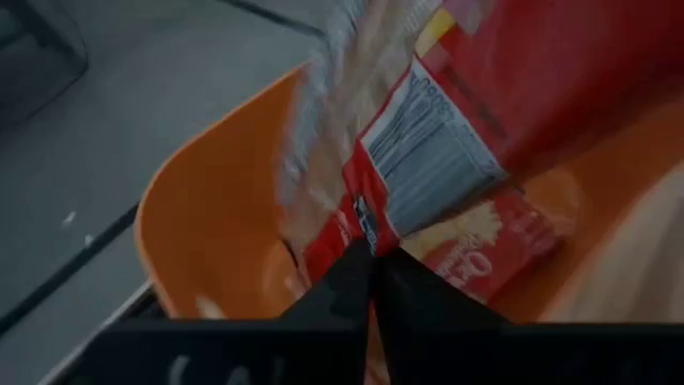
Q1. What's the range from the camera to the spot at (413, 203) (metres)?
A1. around 0.09 m

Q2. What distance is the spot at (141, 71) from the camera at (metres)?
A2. around 2.10 m

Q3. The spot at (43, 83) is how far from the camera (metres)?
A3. around 2.16 m

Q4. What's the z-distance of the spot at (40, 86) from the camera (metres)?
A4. around 2.15 m

